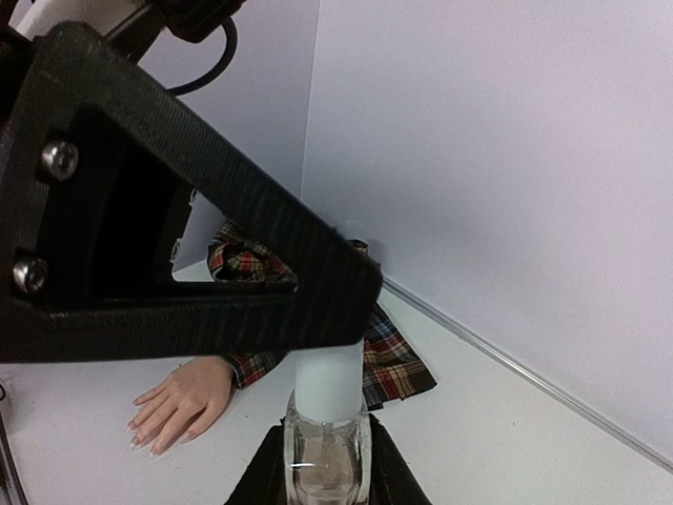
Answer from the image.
* **depth to point (527, 45):** 41.4 centimetres.
* **larger camera distance point (283, 62) or point (94, 477):** Point (283, 62).
* **camera range to point (476, 286):** 61.7 centimetres.
* **camera depth of point (348, 487):** 7.2 centimetres.
* **point (513, 311) depth estimate:** 57.6 centimetres.
* **depth at point (240, 269):** 61.2 centimetres.
* **line length point (283, 62) to point (240, 269):** 41.7 centimetres.
